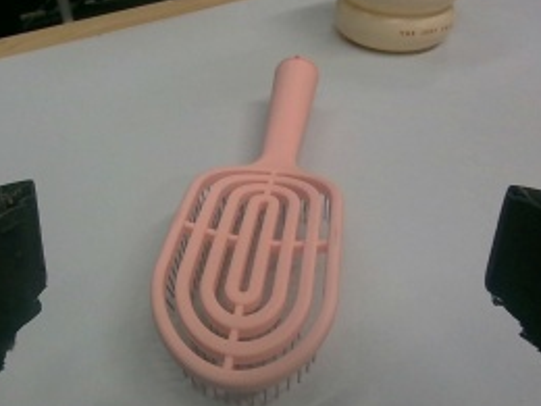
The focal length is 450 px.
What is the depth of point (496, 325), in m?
0.197
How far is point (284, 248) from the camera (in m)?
0.188
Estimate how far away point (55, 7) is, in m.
1.778
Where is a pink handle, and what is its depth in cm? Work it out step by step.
Position in the image: (294, 86)
Edges: (270, 108), (307, 115)
Size in the image = sqrt((307 - 270)^2 + (115 - 108)^2) = 38 px
Real size ≈ 2.3 cm
Depth = focal length * real size / size in the image = 450 * 2.3 / 38 = 27.2 cm
